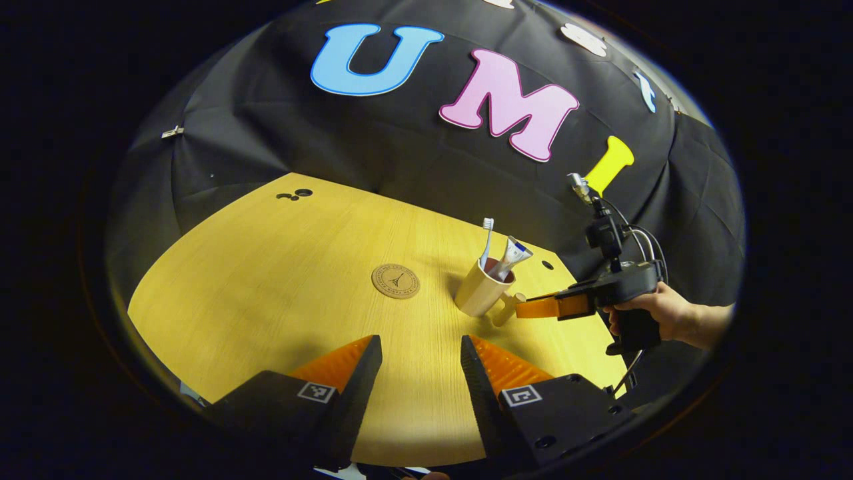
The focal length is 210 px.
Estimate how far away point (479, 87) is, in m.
0.386
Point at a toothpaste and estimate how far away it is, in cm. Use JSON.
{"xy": [516, 254], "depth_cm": 28.5}
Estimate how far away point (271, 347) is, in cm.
18.3
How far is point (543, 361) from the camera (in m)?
0.298
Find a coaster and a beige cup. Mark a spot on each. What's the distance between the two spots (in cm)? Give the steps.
Coaster: at (395, 281), depth: about 37.1 cm
Beige cup: at (481, 291), depth: about 33.0 cm
Offset across the image: about 14.5 cm
Depth offset = 37.1 - 33.0 = 4.1 cm
Distance = sqrt(offset across the image^2 + depth offset^2) = sqrt(14.5^2 + 4.1^2) = 15.1 cm
